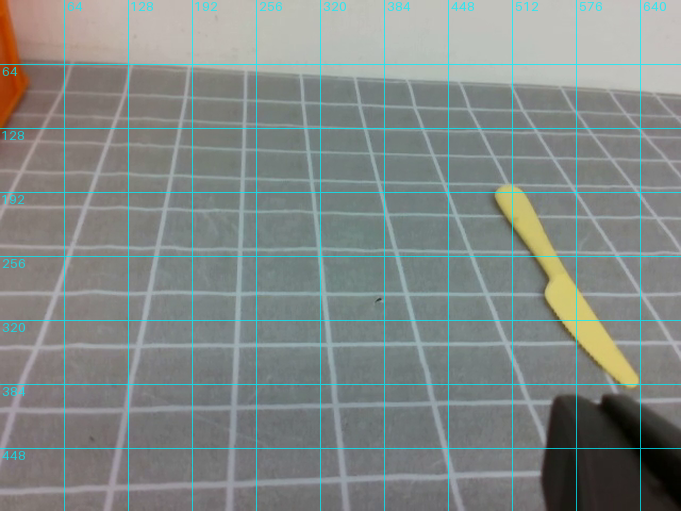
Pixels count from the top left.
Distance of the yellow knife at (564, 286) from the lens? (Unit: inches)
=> 16.5
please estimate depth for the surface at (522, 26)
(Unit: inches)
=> 23.9
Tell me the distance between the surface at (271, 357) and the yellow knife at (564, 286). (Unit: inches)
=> 7.8
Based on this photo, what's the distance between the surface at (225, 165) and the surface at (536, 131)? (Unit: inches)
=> 11.2
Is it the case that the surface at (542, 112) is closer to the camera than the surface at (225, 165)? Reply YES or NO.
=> NO
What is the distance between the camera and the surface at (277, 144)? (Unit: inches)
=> 20.4
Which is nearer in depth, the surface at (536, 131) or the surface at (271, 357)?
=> surface at (271, 357)
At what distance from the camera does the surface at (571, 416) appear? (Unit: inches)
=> 4.1
